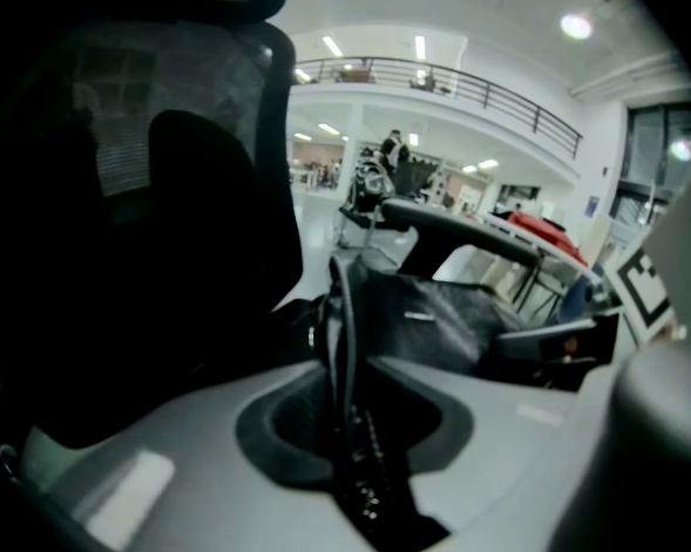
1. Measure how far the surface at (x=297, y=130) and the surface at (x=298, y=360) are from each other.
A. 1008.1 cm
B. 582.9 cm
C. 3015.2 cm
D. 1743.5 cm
B
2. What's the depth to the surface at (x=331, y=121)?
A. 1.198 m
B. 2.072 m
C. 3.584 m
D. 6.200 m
C
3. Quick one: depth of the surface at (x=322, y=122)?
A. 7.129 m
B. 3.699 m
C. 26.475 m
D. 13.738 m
B
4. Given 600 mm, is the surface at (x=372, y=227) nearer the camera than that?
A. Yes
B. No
B
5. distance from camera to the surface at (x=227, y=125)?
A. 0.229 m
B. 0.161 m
B
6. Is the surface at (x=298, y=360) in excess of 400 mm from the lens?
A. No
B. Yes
A
